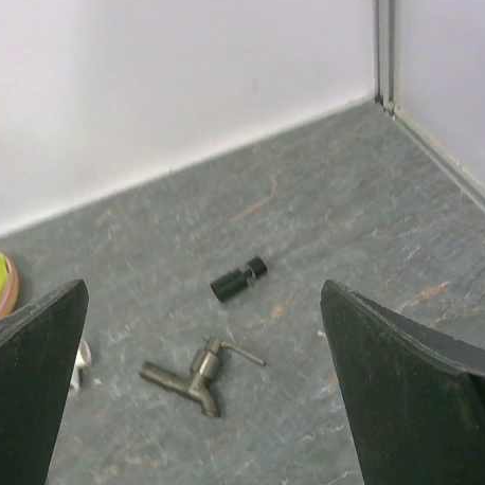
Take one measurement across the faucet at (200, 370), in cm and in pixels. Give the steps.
Actual size ≈ 6.8 cm
Opposite edges: (185, 397), (218, 339)
Size in pixels = √((218 − 185)² + (397 − 339)²) = 67 px
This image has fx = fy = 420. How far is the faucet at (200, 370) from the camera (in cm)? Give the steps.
Distance = focal length × actual size ÷ size in pixels = 420 × 6.8 ÷ 67 = 42.6 cm
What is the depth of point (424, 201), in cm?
52.0
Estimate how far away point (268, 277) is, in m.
0.515
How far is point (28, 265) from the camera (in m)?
0.675
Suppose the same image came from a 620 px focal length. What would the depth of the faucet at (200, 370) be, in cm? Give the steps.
Distance = focal length × actual size ÷ size in pixels = 620 × 6.8 ÷ 67 = 62.9 cm
